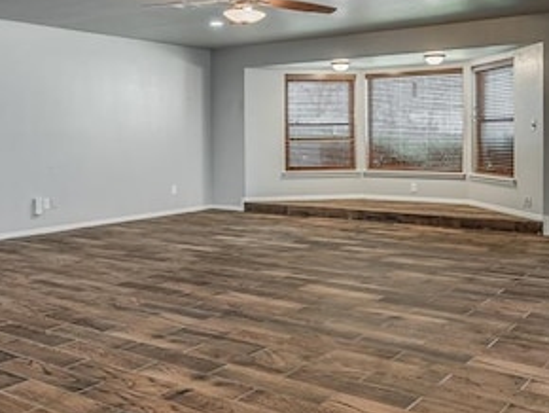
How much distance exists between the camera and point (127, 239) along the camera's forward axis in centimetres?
757

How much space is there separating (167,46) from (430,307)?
6.52m

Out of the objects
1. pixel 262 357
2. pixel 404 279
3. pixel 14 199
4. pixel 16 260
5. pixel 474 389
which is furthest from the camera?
pixel 14 199

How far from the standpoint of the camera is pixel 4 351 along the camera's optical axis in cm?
376

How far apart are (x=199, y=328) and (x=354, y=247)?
3027 mm

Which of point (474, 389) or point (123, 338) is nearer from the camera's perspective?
point (474, 389)

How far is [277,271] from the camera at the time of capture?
18.5 feet

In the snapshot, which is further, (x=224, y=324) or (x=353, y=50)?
(x=353, y=50)

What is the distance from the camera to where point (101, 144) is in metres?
8.74

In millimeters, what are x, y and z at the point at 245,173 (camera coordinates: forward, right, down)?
(9973, -428, -529)

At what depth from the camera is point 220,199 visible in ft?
33.9

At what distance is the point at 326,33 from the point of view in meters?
8.47

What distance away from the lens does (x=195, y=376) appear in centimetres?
327

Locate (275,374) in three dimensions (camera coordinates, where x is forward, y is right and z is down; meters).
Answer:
(3.25, 0.02, 0.81)

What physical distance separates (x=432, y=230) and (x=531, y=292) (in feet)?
10.6

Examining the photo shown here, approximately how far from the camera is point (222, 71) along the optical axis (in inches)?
395

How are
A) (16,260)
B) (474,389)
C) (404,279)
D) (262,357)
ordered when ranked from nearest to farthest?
(474,389) → (262,357) → (404,279) → (16,260)

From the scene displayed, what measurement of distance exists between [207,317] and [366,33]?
5.28m

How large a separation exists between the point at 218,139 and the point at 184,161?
0.68 meters

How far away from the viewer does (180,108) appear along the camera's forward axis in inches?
385

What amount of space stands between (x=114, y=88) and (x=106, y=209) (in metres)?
1.63

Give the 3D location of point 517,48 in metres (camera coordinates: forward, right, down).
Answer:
(7.83, 3.10, -2.01)

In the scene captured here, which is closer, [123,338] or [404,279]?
[123,338]
